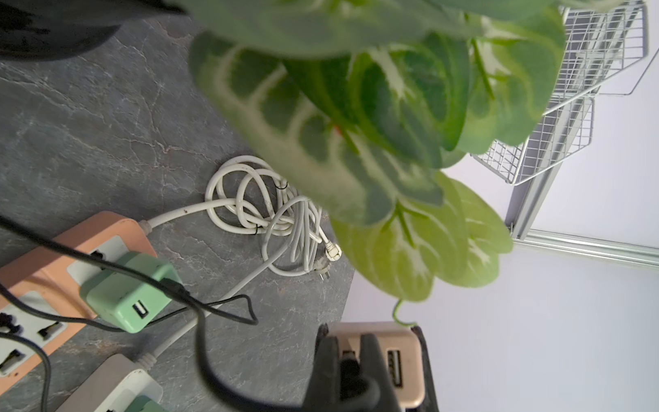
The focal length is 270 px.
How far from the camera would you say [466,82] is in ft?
0.245

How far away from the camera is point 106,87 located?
0.214 meters

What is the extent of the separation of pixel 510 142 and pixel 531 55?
1.03 inches

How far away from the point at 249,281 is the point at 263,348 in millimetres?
116

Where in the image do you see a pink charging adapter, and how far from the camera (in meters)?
(394,360), 0.103 meters

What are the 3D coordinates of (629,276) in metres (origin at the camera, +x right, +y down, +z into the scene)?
(0.683, 0.150, 0.599)

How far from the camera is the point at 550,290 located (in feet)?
2.100

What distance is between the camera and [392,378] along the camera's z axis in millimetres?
102

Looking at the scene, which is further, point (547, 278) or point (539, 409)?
point (547, 278)

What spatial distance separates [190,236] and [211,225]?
2.6cm

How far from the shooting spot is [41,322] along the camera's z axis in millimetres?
178

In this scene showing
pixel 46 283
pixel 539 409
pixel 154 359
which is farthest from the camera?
pixel 539 409

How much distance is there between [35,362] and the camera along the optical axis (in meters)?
0.179

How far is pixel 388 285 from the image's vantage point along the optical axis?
0.071m

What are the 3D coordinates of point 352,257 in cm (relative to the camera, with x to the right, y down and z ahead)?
(0.6, 1.3, 7.4)

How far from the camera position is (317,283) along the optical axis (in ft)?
1.851

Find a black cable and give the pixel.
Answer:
(241,402)

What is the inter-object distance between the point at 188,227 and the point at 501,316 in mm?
704

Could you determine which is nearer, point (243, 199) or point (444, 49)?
point (444, 49)
